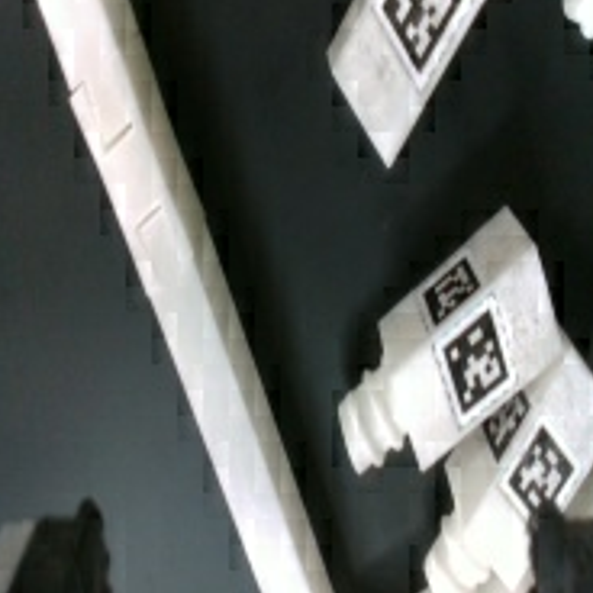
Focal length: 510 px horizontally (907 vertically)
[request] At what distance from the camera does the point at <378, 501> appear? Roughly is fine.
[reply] It's 10 inches away.
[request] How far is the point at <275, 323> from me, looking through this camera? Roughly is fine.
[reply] I'd say 9 inches.
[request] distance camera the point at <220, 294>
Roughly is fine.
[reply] 9 inches from the camera.
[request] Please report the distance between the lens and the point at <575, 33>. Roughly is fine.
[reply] Around 8 inches.
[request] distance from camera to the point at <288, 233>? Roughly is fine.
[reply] 9 inches from the camera.
